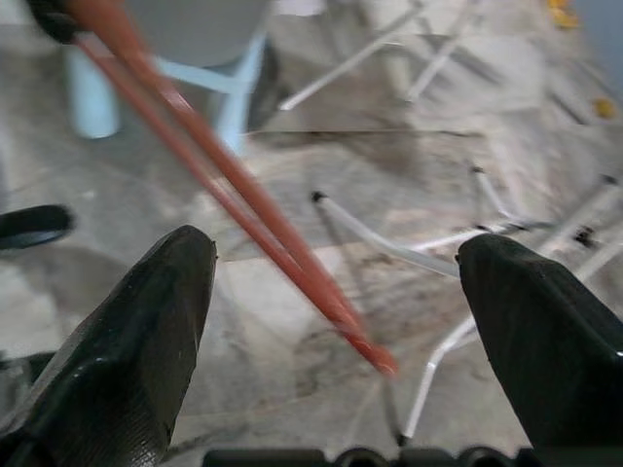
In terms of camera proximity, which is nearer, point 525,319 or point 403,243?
point 525,319

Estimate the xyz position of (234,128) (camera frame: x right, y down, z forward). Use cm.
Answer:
(-15.0, -19.8, 77.7)

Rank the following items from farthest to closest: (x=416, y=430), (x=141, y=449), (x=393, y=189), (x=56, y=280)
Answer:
(x=393, y=189)
(x=416, y=430)
(x=56, y=280)
(x=141, y=449)

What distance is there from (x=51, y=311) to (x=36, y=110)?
1.387 feet

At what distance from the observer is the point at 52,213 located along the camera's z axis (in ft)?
2.361

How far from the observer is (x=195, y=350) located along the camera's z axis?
8.9cm

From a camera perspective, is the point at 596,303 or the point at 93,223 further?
the point at 93,223

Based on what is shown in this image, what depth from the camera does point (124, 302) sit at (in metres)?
0.065

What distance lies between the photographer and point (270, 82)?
0.991m

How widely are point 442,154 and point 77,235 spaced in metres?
0.956

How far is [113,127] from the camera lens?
32.63 inches

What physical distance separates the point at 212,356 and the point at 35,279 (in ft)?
1.130

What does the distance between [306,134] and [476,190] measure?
54.9 centimetres

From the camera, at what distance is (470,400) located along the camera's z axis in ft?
3.161

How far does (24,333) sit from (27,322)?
0.018m

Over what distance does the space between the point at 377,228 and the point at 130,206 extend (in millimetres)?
570

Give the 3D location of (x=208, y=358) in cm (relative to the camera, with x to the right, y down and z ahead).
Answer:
(-20.0, 25.3, 77.9)

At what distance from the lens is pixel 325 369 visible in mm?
860

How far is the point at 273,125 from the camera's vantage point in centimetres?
96.1

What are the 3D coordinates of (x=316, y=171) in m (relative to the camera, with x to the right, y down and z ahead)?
(0.015, -0.143, 0.976)

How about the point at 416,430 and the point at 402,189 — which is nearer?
the point at 416,430

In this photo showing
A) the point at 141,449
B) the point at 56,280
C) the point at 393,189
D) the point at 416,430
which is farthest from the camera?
the point at 393,189

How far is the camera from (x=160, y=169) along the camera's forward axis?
842 mm
